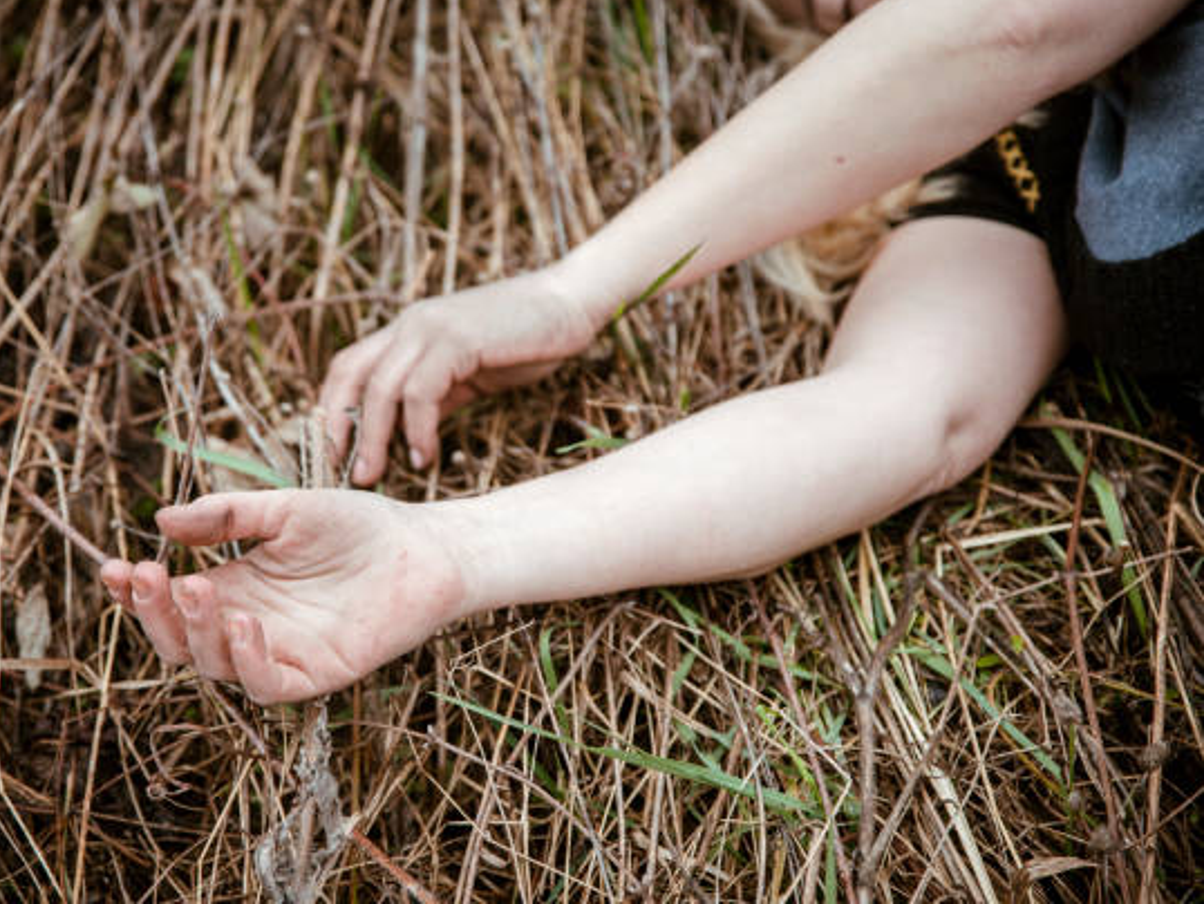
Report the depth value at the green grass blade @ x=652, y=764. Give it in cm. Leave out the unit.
54.2
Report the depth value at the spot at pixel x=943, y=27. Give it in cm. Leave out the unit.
54.9
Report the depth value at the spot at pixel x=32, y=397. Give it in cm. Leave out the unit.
69.7
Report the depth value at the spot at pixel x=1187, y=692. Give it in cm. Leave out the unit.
57.7
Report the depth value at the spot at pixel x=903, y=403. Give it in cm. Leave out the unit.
59.4
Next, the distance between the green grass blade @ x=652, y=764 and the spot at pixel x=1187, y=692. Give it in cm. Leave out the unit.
27.7
